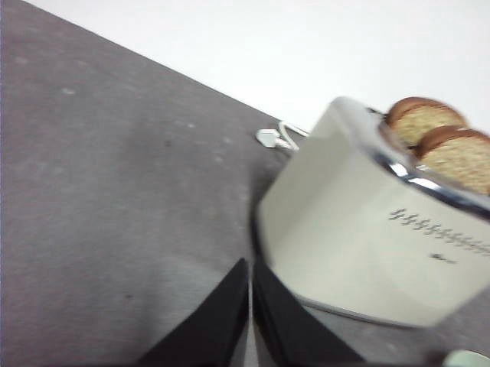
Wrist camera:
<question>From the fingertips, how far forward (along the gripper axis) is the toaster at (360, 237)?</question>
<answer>About 16.2 cm along the axis.</answer>
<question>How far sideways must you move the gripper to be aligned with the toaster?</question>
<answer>Something like 9.4 cm right.</answer>
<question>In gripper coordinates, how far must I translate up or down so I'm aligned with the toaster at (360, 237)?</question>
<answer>It's 7.9 cm down.</answer>
